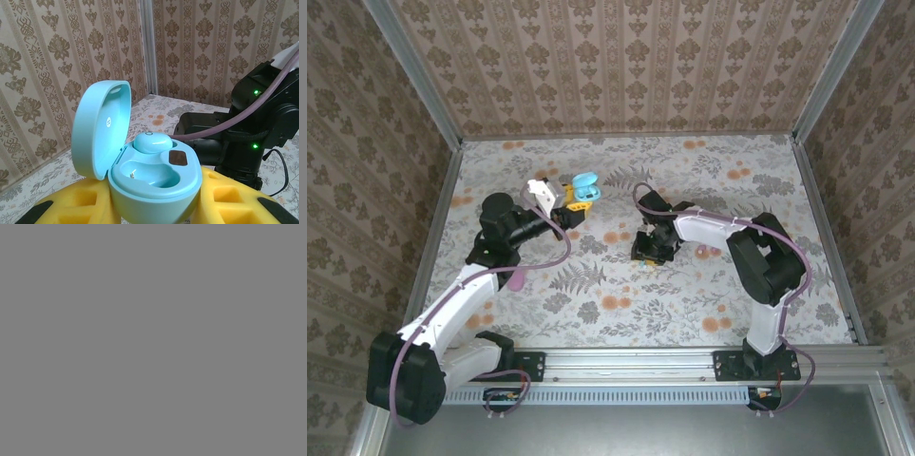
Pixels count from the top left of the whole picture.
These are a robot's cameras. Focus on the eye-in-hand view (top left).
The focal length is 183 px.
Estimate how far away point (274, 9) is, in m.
0.56
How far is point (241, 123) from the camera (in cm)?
23.8
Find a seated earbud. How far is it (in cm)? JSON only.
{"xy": [150, 141], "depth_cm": 9.2}
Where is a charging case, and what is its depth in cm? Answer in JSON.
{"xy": [154, 187], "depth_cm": 6.3}
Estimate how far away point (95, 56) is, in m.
0.64
